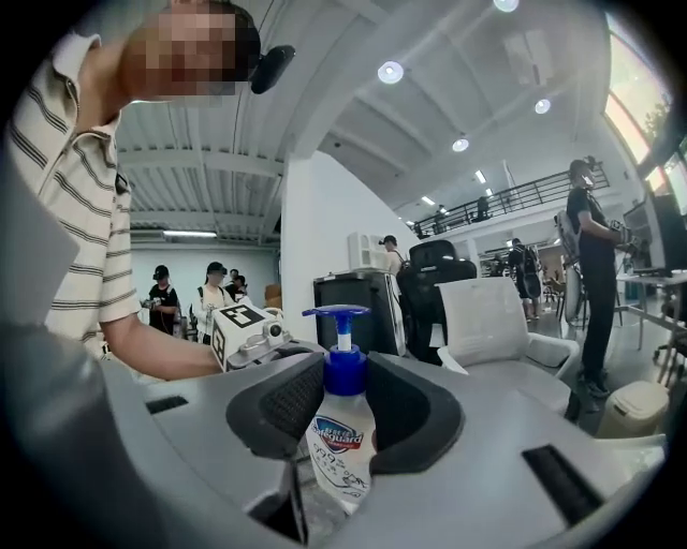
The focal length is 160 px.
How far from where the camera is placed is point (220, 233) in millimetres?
3373

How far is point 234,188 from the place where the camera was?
211.2 centimetres

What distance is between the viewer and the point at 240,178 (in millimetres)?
1959

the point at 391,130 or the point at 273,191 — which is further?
the point at 391,130

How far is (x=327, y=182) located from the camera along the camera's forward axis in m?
2.734

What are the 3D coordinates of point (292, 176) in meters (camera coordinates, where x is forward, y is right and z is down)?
(1.409, -0.504, -0.953)

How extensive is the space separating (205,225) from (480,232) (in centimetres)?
743.6

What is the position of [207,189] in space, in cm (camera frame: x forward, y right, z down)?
(193.7, -214.7, -133.3)

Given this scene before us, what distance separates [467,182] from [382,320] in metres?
6.713

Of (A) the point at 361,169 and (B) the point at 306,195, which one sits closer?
(B) the point at 306,195

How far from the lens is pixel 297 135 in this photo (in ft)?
4.302

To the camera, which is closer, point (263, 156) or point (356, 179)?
point (263, 156)

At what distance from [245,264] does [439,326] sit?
433.3 cm

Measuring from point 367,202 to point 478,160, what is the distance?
15.419 feet

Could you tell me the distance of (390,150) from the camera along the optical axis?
16.318 ft

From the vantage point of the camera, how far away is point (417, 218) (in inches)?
259.08

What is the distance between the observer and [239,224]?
3.010m
